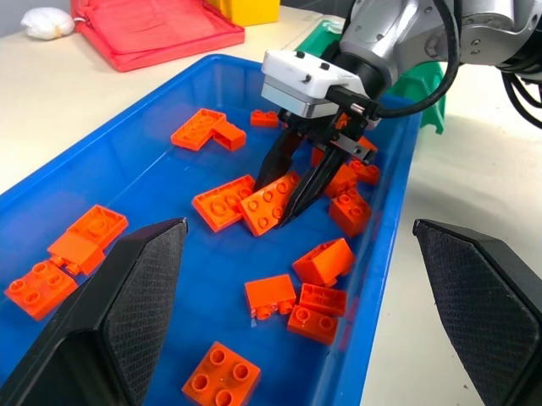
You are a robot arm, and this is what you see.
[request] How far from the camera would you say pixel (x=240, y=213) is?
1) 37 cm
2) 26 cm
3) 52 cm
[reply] 2) 26 cm
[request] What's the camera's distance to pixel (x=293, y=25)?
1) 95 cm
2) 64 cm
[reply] 2) 64 cm
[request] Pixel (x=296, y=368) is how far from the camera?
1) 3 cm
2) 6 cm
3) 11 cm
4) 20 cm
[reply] 4) 20 cm
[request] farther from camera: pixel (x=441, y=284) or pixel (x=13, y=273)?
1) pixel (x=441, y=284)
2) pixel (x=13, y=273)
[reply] 2) pixel (x=13, y=273)
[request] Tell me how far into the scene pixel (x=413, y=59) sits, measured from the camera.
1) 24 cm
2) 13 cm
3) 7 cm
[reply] 1) 24 cm
